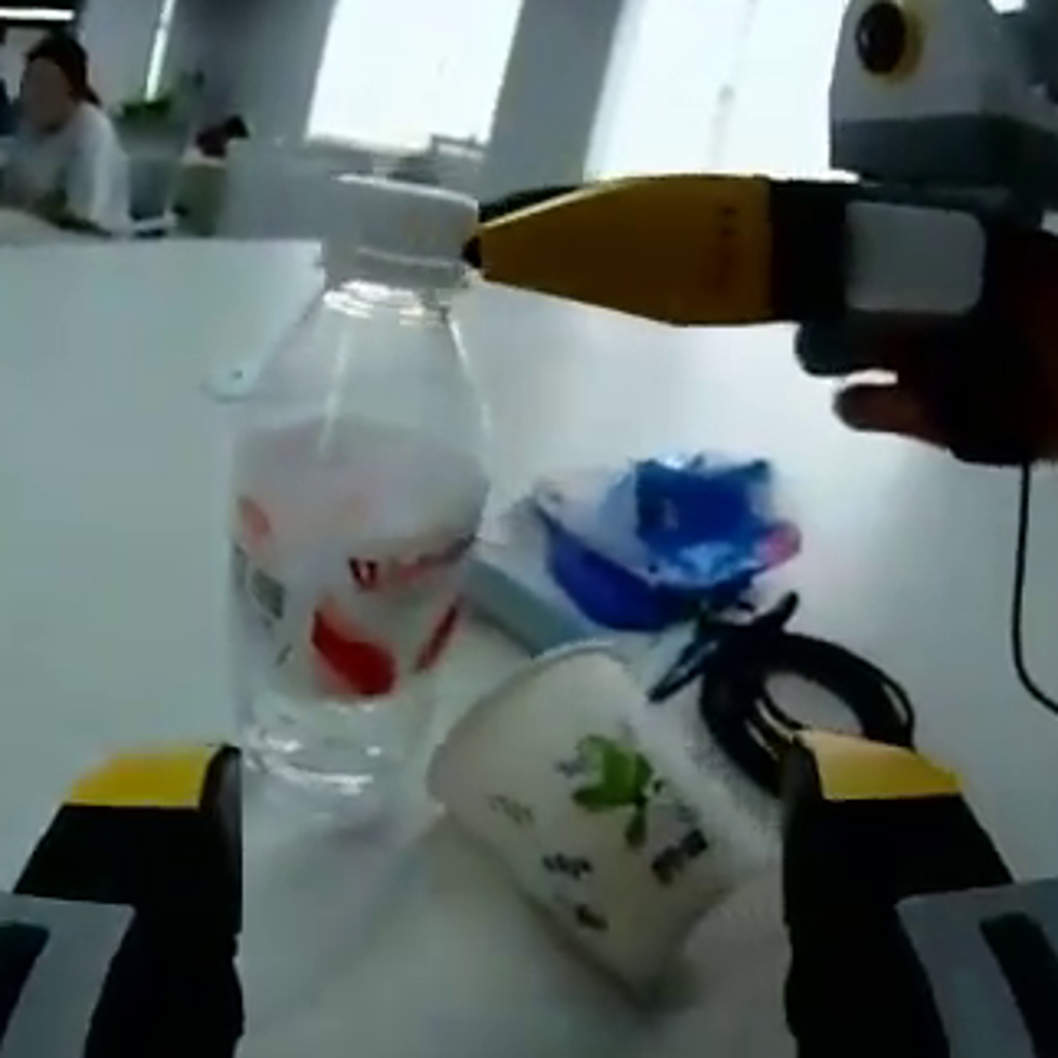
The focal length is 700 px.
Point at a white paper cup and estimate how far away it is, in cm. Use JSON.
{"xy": [551, 777], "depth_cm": 15.9}
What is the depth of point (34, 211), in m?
1.65
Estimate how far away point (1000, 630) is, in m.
0.38
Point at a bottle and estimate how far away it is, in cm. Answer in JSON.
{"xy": [355, 473], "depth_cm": 13.7}
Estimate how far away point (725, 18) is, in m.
2.35
